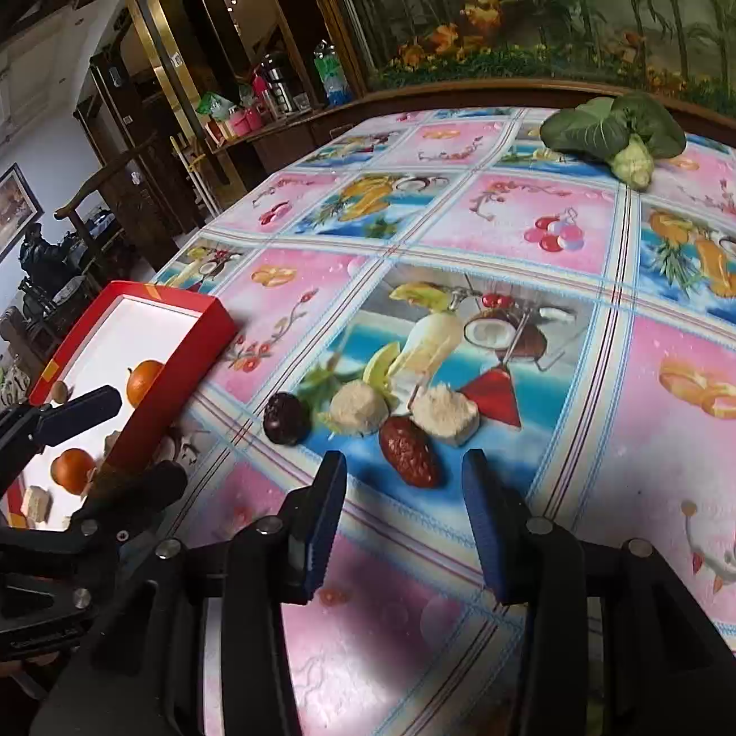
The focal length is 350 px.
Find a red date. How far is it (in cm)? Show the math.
Location: (409, 452)
Edge pixels: (385, 421), (439, 487)
Size in the image = √((439 − 385)² + (487 − 421)²) = 85 px
Actual size ≈ 3.2 cm
Distance from the camera = focal length × actual size / size in the image = 350 × 3.2 / 85 = 13.2 cm
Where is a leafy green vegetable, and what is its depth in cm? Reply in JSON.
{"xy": [616, 131], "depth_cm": 19.9}
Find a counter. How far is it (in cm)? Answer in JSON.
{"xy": [689, 453], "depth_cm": 10.1}
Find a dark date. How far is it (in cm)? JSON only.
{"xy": [286, 419], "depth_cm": 14.6}
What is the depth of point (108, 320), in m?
0.29
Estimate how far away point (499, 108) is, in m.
0.36
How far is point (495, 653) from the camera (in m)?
0.08
